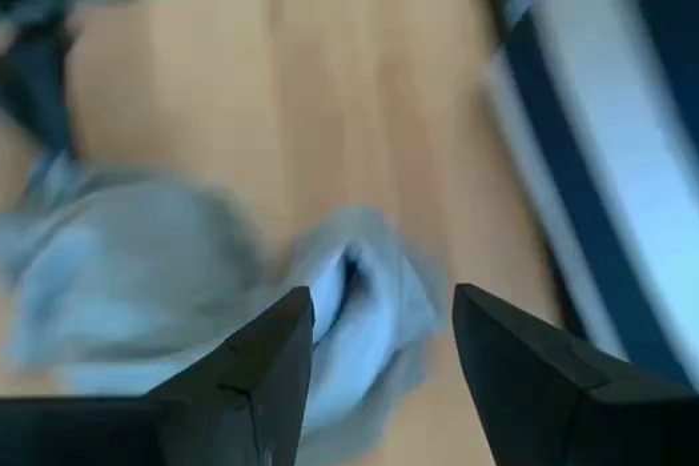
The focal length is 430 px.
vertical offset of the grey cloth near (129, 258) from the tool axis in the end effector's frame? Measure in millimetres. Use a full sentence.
The up/down offset of the grey cloth near (129, 258) from the tool axis, in the gripper's own frame, is 62 millimeters down.
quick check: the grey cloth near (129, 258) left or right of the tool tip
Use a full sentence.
In this image, the grey cloth sits on the gripper's left.
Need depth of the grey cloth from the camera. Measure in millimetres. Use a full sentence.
The grey cloth is at a depth of 297 millimeters.
